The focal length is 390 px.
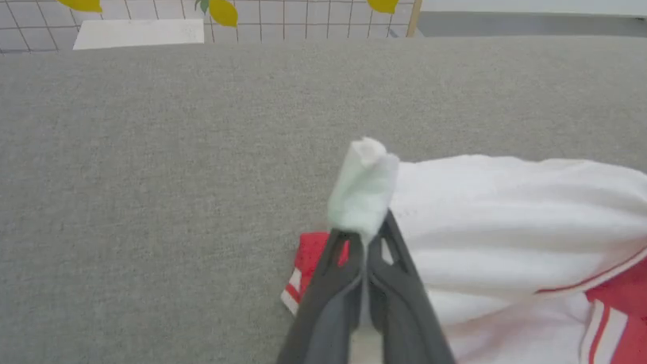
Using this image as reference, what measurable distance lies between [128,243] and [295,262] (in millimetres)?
83

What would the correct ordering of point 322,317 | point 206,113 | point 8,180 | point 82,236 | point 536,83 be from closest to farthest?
point 322,317 < point 82,236 < point 8,180 < point 206,113 < point 536,83

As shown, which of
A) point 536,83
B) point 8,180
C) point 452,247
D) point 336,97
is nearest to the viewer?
point 452,247

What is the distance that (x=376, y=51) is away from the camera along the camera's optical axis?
35.4 cm

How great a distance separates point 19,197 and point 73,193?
27mm

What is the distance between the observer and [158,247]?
0.195 m

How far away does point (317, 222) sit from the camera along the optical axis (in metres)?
0.210

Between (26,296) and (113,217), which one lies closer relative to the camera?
(26,296)

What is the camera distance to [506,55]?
374 mm

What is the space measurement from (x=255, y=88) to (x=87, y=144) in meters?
0.115

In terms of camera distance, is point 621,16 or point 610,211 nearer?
point 610,211

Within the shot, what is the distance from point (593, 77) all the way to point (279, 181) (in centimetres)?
33.5

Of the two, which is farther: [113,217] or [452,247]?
[113,217]

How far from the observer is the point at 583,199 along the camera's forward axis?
0.428 ft

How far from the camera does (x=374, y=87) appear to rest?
306mm

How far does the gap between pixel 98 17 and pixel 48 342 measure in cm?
76.9

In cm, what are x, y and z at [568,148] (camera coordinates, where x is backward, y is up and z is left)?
(-27.3, 2.5, -18.1)

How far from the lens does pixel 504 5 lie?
1.124 m

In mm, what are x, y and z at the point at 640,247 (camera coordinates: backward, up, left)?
(-135, -25, -120)

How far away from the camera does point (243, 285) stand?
184 millimetres

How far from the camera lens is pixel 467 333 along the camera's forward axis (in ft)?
0.546

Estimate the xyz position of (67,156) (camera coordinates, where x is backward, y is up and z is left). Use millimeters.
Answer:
(-231, 15, 147)

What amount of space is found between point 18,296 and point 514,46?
444 mm
